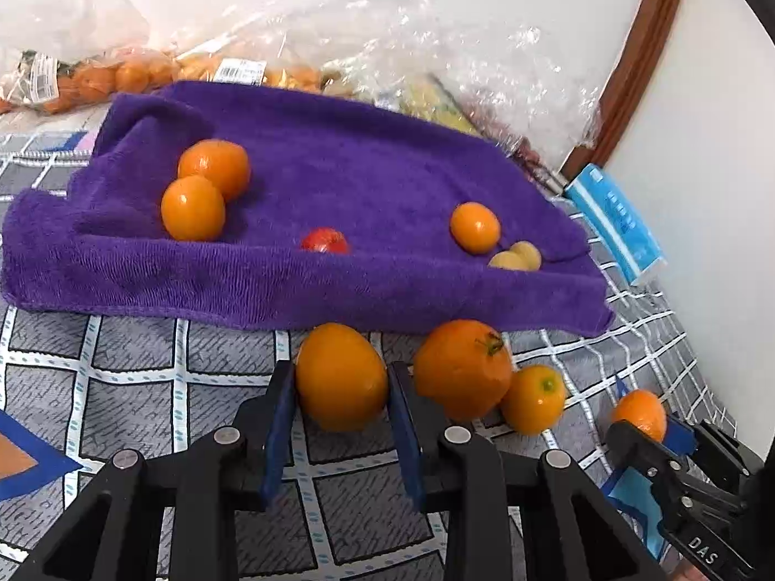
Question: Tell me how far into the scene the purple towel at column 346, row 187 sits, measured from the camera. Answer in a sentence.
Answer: Seen from the camera, the purple towel at column 346, row 187 lies at a depth of 23.1 cm.

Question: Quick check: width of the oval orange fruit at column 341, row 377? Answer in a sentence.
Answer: The real-world width of the oval orange fruit at column 341, row 377 is close to 3.0 cm.

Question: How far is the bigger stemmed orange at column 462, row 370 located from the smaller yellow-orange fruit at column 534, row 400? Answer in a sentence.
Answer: The actual distance between the bigger stemmed orange at column 462, row 370 and the smaller yellow-orange fruit at column 534, row 400 is close to 4.4 cm.

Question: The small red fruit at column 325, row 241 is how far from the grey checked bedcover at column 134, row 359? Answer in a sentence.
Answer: Between the grey checked bedcover at column 134, row 359 and the small red fruit at column 325, row 241, the distance is 9.7 cm.

